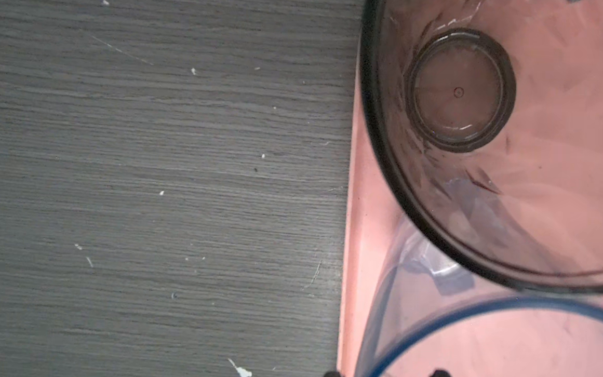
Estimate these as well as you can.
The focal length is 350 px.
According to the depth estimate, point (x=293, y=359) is 249 mm from the camera.
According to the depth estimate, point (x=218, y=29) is 212 mm from the camera.
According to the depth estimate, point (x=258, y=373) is 258 mm from the camera.
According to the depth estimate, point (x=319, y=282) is 232 mm from the camera.
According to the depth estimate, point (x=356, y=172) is 207 mm from the camera.
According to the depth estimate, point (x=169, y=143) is 235 mm from the camera.
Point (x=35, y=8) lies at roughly 236 mm from the camera.
